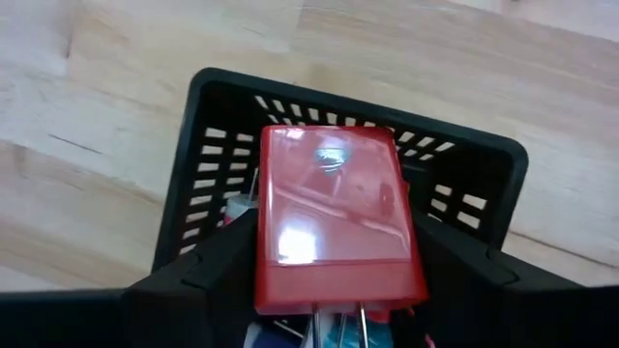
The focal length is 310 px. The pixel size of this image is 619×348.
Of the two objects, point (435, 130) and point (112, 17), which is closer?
point (435, 130)

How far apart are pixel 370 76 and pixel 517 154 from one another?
0.260 ft

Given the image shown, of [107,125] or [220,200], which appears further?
[107,125]

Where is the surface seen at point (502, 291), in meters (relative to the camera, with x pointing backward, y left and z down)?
(-0.057, -0.035, 0.021)

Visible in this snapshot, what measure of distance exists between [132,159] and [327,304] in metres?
0.143

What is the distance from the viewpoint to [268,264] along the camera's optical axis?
0.085m

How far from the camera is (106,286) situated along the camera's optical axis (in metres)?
0.182

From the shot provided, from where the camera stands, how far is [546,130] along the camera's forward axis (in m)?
0.144

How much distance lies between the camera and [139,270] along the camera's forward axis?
17.8 cm

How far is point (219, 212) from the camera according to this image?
14.0cm

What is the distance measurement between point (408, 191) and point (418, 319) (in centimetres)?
5.6

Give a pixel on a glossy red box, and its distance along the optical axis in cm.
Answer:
[333, 209], 9.2 cm

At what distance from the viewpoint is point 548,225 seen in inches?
5.75

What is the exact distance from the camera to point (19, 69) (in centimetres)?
18.1

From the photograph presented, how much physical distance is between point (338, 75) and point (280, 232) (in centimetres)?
9.7

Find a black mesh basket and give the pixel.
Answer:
(198,145)

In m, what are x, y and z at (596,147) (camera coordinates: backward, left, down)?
(-0.141, -0.130, -0.012)

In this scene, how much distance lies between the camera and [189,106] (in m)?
0.109

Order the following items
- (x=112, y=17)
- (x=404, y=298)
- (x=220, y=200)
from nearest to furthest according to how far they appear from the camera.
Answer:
(x=404, y=298) → (x=220, y=200) → (x=112, y=17)
